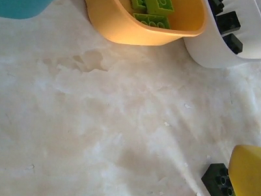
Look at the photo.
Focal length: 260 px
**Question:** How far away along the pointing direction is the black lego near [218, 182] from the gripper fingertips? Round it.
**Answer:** ~6 inches

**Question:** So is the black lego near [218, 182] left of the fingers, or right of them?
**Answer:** right

